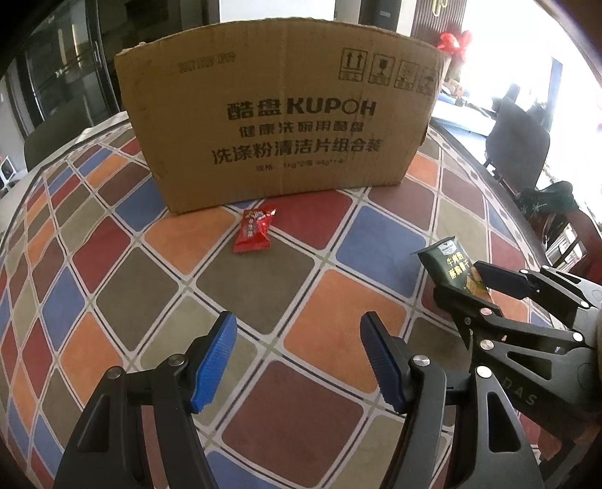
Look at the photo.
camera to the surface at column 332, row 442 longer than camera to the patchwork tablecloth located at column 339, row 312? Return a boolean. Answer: False
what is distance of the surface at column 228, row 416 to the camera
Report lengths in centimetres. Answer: 11.2 cm
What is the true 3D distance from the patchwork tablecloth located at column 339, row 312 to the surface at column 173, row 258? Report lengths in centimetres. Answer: 13.4 cm
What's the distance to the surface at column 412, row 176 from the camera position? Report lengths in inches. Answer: 9.3 in
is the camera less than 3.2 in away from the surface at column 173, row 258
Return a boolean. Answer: False
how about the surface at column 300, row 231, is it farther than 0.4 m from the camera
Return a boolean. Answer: False
